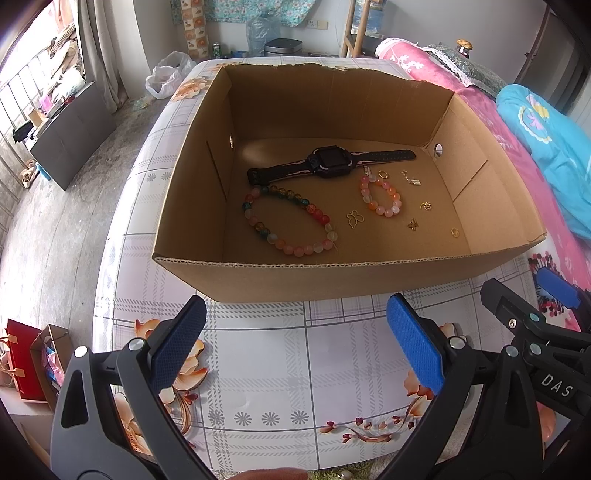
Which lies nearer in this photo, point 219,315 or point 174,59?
point 219,315

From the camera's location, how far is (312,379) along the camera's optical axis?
6.57 inches

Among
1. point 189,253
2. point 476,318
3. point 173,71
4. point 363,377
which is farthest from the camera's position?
point 173,71

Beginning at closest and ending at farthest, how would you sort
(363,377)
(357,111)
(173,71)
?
1. (363,377)
2. (357,111)
3. (173,71)

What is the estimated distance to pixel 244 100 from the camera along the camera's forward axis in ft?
0.75

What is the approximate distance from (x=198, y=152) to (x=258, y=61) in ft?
1.60

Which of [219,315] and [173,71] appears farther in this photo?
[173,71]

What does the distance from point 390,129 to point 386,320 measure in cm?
25.1

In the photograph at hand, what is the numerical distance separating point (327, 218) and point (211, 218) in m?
0.11

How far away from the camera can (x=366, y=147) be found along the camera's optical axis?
11.43 inches

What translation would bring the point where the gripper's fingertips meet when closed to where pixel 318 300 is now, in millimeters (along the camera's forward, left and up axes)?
(68, -19, -25)

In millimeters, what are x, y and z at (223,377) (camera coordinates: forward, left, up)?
(162, 65, -125)

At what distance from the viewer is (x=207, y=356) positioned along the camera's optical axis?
0.557 ft

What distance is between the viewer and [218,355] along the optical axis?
0.17 m

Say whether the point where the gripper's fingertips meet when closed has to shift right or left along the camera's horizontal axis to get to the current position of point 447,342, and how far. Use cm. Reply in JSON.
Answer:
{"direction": "right", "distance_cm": 5.5}

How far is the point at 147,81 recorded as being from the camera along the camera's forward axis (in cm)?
100.0

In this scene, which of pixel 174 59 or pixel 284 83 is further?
pixel 174 59

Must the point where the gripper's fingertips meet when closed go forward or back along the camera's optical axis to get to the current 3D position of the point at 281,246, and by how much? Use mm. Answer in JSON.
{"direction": "forward", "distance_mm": 81}

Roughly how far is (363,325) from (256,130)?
0.26m

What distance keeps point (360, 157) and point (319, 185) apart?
0.07 metres

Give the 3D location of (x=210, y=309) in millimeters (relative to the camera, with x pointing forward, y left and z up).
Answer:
(190, 80, -68)

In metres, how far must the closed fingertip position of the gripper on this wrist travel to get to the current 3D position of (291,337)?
0.08

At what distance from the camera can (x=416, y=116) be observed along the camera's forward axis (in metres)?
0.25

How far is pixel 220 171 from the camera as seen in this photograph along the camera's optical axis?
207mm

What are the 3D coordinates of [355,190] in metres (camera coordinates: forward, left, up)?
(0.253, -0.068, 0.051)

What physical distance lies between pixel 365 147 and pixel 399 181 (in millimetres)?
68

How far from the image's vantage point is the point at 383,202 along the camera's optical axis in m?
0.25
